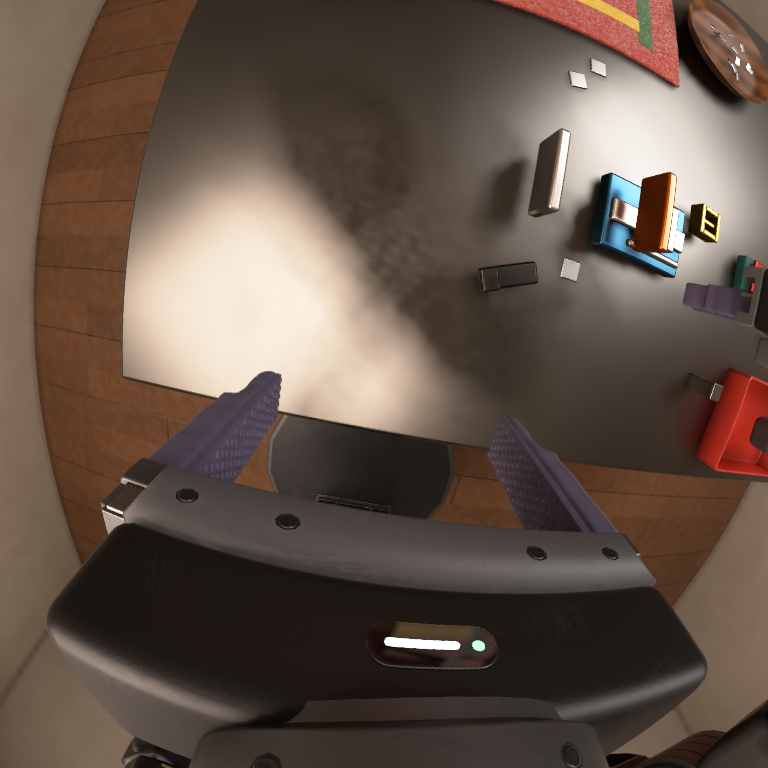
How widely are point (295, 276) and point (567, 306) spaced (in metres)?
0.337

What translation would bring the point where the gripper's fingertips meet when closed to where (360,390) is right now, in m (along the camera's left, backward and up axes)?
(0.031, -0.275, 0.009)

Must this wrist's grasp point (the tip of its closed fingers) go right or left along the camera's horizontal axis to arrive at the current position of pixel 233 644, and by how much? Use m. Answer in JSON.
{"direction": "left", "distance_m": 0.022}

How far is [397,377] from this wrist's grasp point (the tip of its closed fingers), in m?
0.271

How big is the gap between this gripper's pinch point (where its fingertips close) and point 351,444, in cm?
92.4

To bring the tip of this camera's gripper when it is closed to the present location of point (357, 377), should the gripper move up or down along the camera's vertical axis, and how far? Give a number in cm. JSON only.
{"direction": "up", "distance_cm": 2.4}

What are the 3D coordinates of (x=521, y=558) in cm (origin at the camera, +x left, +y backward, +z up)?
(-2.7, -6.6, -3.5)

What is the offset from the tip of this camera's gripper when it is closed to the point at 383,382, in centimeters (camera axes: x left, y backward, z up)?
(0.3, -27.1, 1.8)

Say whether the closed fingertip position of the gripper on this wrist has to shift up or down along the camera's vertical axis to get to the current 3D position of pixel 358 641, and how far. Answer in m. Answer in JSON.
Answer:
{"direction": "down", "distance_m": 0.018}

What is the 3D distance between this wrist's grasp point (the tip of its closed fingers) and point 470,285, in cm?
28.8

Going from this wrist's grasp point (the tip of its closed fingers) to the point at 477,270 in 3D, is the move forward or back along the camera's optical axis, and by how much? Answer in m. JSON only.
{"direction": "forward", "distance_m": 0.230}

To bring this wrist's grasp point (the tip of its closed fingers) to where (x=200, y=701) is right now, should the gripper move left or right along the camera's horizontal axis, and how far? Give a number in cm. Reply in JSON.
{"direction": "left", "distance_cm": 2.4}

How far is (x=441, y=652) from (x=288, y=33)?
1.869 ft

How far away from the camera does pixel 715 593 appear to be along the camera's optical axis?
4.891 feet

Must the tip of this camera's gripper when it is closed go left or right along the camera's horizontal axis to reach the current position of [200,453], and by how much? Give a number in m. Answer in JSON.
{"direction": "left", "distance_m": 0.055}

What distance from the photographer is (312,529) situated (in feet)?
0.211

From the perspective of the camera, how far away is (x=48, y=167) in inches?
38.77

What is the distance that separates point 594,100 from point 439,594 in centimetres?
56.8

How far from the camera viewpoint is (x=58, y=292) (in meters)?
1.166

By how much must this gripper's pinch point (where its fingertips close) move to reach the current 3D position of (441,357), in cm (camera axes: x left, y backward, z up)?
(-6.7, -26.2, 4.9)
